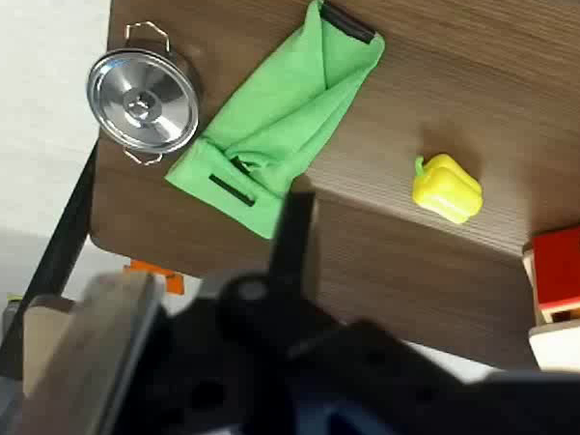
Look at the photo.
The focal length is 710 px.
The physical width of the lidded metal pot comes out to 10.0 cm.
The photo places the brown table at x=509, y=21 at a depth of 56.6 cm.
The camera is separated from the yellow toy pepper by 62.4 cm.
The green towel at x=277, y=108 lies at a distance from the yellow toy pepper at x=447, y=190 of about 16.6 cm.
From the lens, the lidded metal pot is about 60.7 cm away.
Side to side, the width of the yellow toy pepper is about 6.7 cm.
